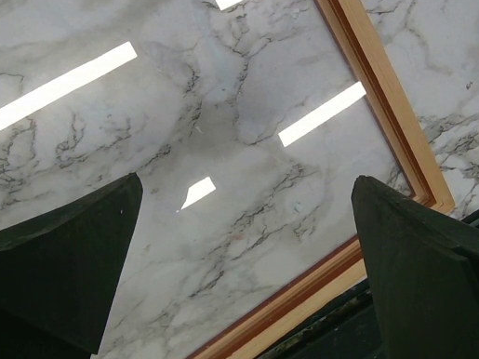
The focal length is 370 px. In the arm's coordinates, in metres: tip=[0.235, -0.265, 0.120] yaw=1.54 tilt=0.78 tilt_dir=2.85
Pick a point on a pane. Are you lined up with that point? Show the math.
Pane: pixel (244, 210)
Going straight down, the gripper lands at: (216, 148)
Error right in the picture: about 0.018 m
Error up in the picture: about -0.046 m
Picture right, in the arm's axes = (cos(yaw), sin(yaw)) = (cos(1.54), sin(1.54)) = (0.031, 1.000)
Picture up, in the arm's axes = (-sin(yaw), cos(yaw)) = (-1.000, 0.031)
Move = error right * picture right + error up * picture up = 0.018 * (0.031, 1.000) + (-0.046) * (-1.000, 0.031) = (0.047, 0.017) m
New position = tip + move = (0.235, -0.265) + (0.047, 0.017) = (0.282, -0.248) m
Length of the move = sqrt(0.047^2 + 0.017^2) = 0.050 m
Lined up (within 0.02 m)? 0.050 >= 0.02, so no
